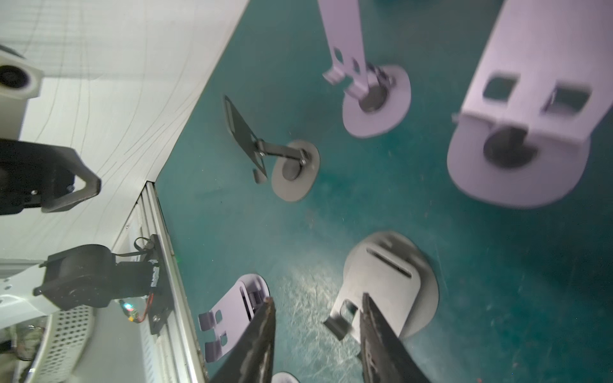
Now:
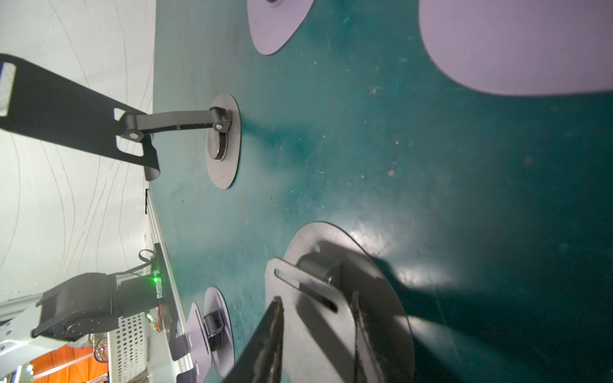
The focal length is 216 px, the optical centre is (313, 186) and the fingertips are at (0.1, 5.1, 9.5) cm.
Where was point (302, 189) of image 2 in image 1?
[368, 213]
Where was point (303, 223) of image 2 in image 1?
[371, 231]
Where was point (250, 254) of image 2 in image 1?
[310, 248]
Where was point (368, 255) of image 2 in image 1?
[422, 254]
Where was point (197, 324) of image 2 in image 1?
[238, 299]
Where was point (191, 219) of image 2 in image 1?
[231, 217]
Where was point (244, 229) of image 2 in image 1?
[307, 230]
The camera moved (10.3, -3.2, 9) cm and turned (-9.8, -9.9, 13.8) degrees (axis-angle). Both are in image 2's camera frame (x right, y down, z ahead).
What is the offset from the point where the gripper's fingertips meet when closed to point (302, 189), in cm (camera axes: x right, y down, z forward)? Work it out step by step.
Same point in image 1: (368, 213)
Lens distortion: small
With the camera's turn undone = (368, 213) rotated by (9.8, 9.9, -13.8) degrees = (410, 157)
Shift in x = 410 - 302 = 108 px
Pixels from centre = 410 - 313 = 97 px
Depth = (focal length * move right - pixels from centre * move ahead) / shift = (216 * 10.3 - 97 * 9) / 108 = (2224.8 - 873) / 108 = 1351.8 / 108 = 12.5 cm
Right of the camera = (x - centre x) * depth / focal length = (302 - 313) * 12.5 / 216 = -0.6 cm
Down from the camera = (y - centre y) * depth / focal length = (189 - 186) * 12.5 / 216 = 0.2 cm
From the fingertips = (right, down, depth) - fingertips = (-0.6, 0.2, 12.5) - (0.1, 5.1, 9.5) = (-0.7, -4.9, 3.0) cm
If I closed now, would that point be between the fingertips? no
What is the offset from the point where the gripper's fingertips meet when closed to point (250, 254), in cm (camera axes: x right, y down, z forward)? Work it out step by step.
Same point in image 1: (310, 248)
Lens distortion: small
With the camera's turn undone = (310, 248) rotated by (9.8, 9.9, -13.8) degrees = (357, 205)
Shift in x = 357 - 250 = 107 px
Pixels from centre = 357 - 313 = 44 px
Depth = (focal length * move right - pixels from centre * move ahead) / shift = (216 * 10.3 - 44 * 9) / 107 = (2224.8 - 396) / 107 = 1828.8 / 107 = 17.1 cm
Right of the camera ≈ -5.0 cm
Down from the camera ≈ 5.0 cm
From the fingertips = (right, down, depth) - fingertips = (-5.0, 5.0, 17.1) - (0.1, 5.1, 9.5) = (-5.1, -0.1, 7.6) cm
If I closed now, would that point be between the fingertips? no
